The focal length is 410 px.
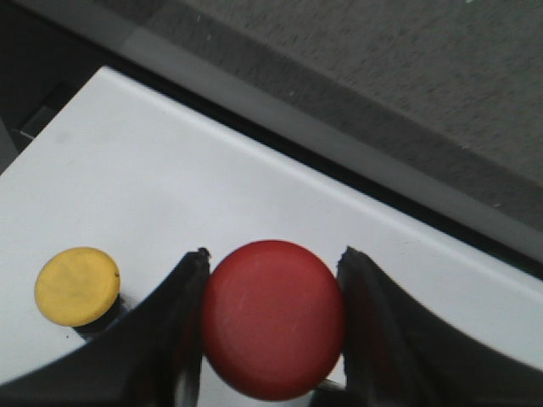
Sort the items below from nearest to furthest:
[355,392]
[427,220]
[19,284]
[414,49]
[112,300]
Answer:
[355,392]
[112,300]
[19,284]
[414,49]
[427,220]

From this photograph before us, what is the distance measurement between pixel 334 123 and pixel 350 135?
1.5cm

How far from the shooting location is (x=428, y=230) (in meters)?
0.345

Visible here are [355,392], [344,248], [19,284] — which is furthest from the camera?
[344,248]

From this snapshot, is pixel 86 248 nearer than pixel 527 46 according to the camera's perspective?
Yes

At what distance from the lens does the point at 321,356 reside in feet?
0.321

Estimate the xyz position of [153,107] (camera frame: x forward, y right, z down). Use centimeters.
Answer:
(34.0, -9.6, -6.3)

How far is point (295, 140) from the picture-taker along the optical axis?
0.345 meters

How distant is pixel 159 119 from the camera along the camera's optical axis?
0.337m

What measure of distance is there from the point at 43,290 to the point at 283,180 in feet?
0.625

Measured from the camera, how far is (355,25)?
29.3cm

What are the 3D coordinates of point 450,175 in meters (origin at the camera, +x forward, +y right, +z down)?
(0.300, 0.128, -0.006)

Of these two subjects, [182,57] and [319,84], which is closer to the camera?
[319,84]

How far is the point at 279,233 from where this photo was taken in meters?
0.314

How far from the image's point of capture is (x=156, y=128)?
332 mm

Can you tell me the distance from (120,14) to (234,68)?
3.64 inches

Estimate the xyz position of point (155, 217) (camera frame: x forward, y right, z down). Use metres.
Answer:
(0.300, -0.084, 0.023)

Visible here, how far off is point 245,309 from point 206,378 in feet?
0.618

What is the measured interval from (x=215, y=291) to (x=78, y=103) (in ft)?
0.909

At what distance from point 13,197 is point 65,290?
125 millimetres

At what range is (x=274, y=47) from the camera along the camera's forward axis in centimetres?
27.1

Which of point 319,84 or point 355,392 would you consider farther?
point 319,84

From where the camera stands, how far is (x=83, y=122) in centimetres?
32.0
